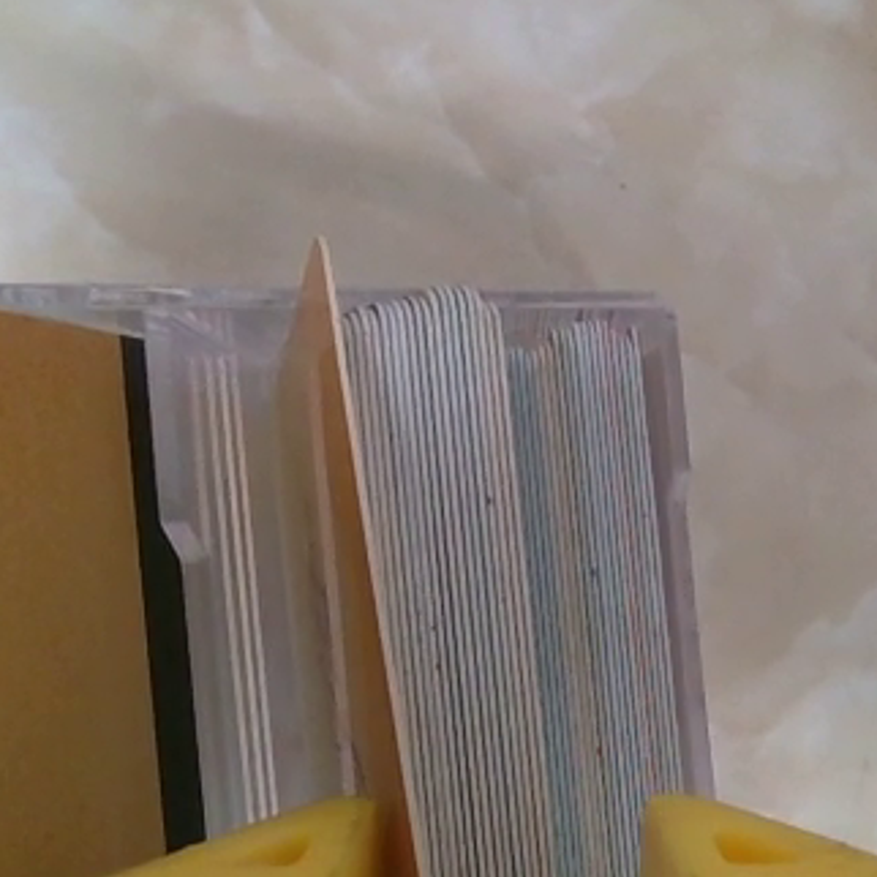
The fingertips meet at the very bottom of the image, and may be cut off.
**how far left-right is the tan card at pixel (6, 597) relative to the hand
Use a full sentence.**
For the fingers to line up with the tan card at pixel (6, 597), the hand should shift 42 millimeters to the left.

